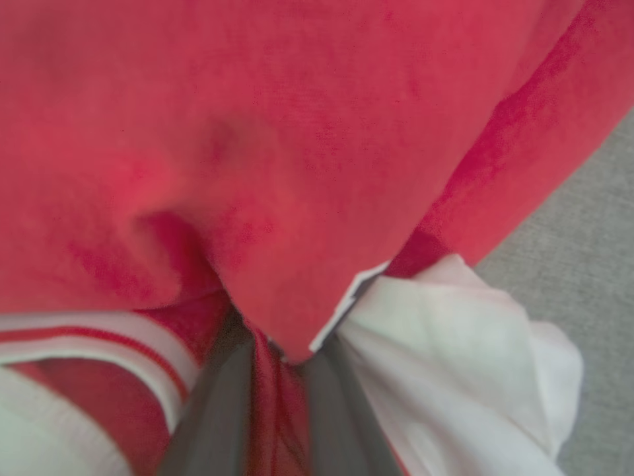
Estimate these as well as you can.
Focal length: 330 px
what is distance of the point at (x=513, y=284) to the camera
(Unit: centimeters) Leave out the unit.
10.0
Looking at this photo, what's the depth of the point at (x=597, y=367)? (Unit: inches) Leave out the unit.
4.2
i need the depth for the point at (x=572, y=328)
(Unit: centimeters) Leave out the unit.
10.5
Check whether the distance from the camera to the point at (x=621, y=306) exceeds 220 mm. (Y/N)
N
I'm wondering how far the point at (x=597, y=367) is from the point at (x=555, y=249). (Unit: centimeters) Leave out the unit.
4.0
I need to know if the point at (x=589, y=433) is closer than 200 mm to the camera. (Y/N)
Y
